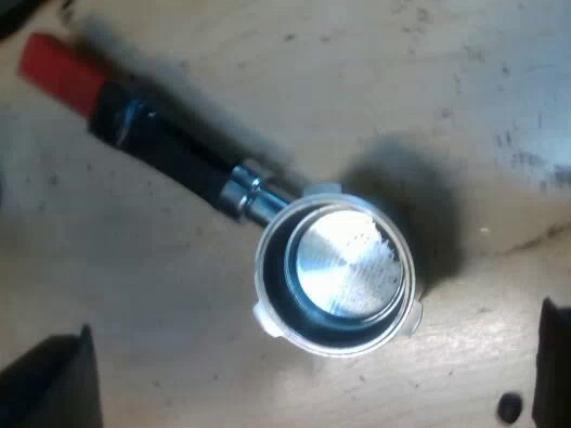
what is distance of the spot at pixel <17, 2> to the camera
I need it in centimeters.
Approximately 31 cm.
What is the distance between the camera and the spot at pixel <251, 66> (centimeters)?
The depth is 28 cm.
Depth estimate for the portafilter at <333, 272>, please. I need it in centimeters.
The camera is 25 cm from the portafilter at <333, 272>.
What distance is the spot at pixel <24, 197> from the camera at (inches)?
14 in from the camera.
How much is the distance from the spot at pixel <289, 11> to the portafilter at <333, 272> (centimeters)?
About 11 cm, straight-line.
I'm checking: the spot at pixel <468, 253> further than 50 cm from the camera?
nope
